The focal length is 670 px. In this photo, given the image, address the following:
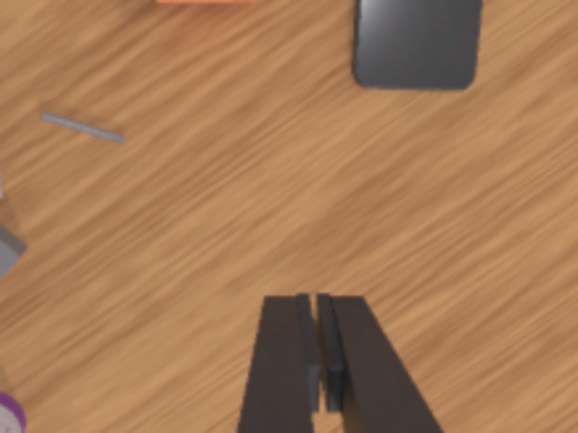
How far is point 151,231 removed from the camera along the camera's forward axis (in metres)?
0.396

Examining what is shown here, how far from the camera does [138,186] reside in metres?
0.389

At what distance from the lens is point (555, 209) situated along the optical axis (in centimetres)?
44.5

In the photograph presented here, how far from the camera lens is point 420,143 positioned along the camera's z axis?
0.418 meters

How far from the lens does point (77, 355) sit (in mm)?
402
